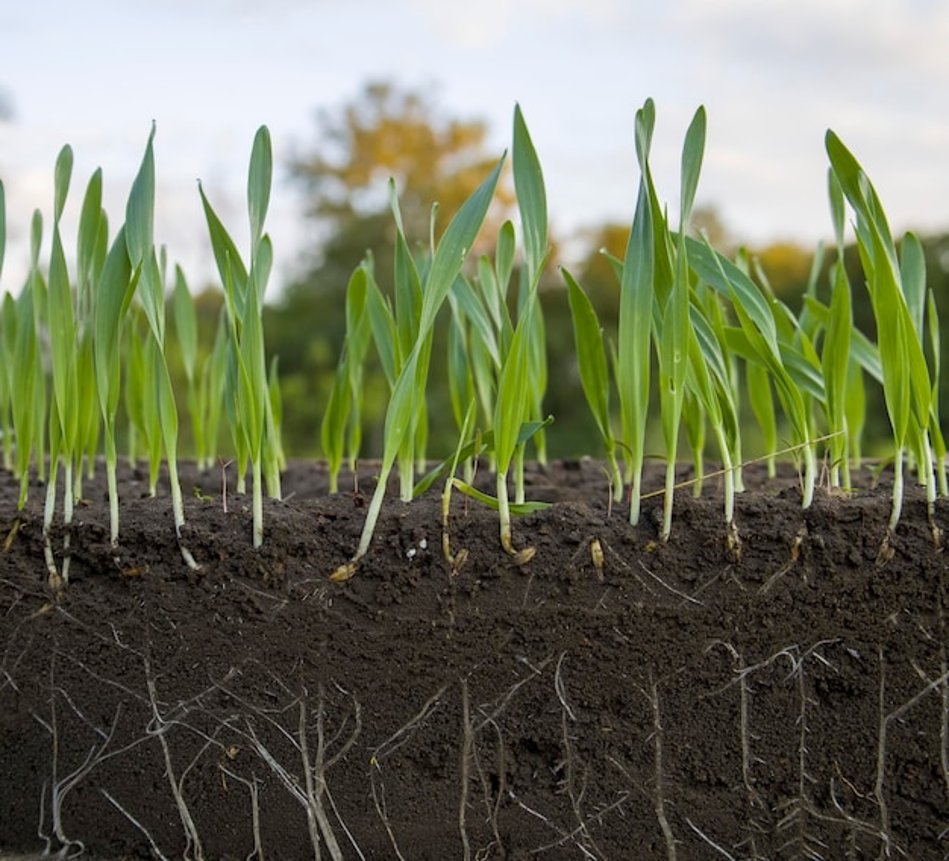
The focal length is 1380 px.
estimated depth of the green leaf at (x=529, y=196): 352 millimetres.
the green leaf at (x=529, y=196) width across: 7 millimetres.
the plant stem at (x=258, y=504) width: 2 millimetres.
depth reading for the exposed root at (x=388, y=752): 354 millimetres.
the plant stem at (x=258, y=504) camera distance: 356 millimetres.
